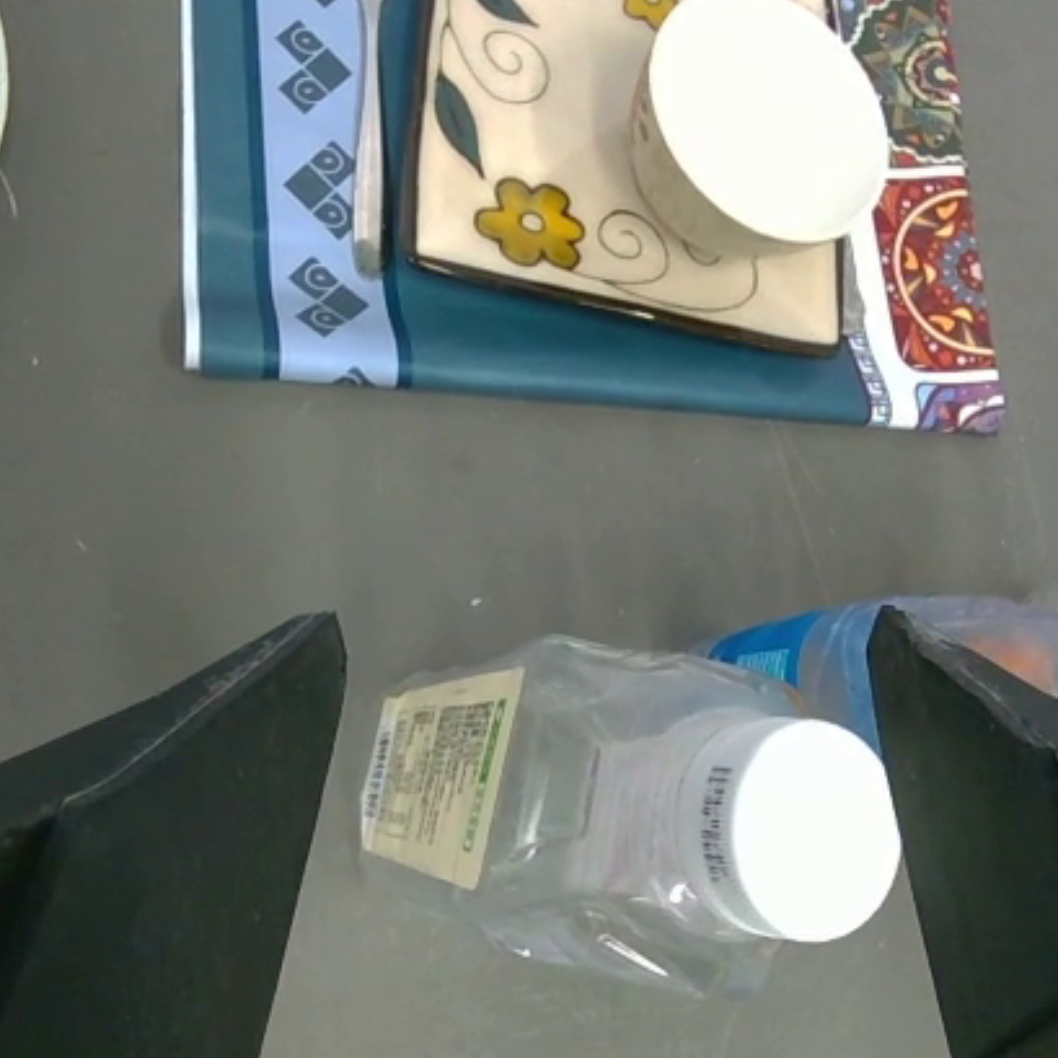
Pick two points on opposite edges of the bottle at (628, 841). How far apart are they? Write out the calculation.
Actual size ≈ 7.1 cm
Edge pixels: (600, 970), (669, 654)
Size in the image = √((669 - 600)² + (970 - 654)²) = 323 px
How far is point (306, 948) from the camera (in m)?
0.35
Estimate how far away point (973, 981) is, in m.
0.11
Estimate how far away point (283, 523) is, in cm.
38.0
